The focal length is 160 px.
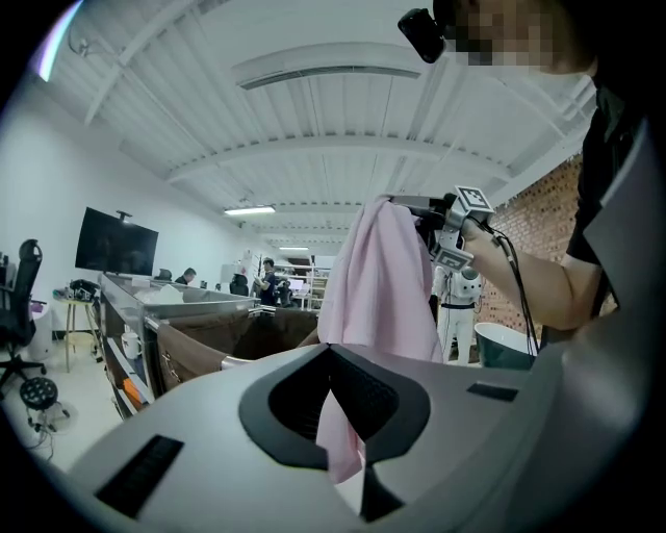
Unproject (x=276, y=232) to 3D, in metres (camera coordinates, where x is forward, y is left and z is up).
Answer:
(4.593, 1.683, 0.956)

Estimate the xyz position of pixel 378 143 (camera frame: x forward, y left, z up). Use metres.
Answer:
(1.556, -0.558, 1.441)

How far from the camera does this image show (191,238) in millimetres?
2740

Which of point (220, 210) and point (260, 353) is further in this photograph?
point (220, 210)

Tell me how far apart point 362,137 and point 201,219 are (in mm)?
3680

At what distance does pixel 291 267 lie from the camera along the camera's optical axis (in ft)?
17.704

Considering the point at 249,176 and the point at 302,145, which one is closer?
the point at 302,145

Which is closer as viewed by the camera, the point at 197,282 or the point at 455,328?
the point at 455,328

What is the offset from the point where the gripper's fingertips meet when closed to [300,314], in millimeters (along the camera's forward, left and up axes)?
(462, 126, -140)

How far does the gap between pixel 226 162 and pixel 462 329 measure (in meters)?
3.771

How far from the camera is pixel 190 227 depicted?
268.3 centimetres

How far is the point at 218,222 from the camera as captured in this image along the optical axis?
3.466 m

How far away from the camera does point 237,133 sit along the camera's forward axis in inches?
58.44

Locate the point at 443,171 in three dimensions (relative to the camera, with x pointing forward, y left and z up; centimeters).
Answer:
(191.0, -174.0, 143.7)

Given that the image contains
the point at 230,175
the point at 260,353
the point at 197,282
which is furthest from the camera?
the point at 197,282

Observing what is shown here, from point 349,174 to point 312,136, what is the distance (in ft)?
2.931

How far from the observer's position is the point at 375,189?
106.88 inches

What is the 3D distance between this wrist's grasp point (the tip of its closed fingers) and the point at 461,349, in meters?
2.184

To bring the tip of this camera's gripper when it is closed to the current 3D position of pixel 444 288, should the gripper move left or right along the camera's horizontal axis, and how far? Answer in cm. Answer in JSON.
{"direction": "right", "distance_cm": 130.8}

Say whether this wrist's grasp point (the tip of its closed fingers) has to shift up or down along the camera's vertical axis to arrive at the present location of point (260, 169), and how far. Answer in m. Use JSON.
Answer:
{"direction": "up", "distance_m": 1.611}

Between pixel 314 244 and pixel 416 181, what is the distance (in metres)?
3.718

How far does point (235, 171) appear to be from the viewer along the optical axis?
2216 millimetres

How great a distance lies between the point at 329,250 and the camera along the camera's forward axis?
526.8 cm

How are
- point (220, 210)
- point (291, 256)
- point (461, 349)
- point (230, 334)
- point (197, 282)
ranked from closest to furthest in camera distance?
point (230, 334) → point (461, 349) → point (197, 282) → point (220, 210) → point (291, 256)

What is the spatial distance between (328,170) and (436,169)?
1.664 metres

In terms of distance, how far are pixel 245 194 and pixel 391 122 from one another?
2.989m

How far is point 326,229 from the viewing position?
15.069 ft
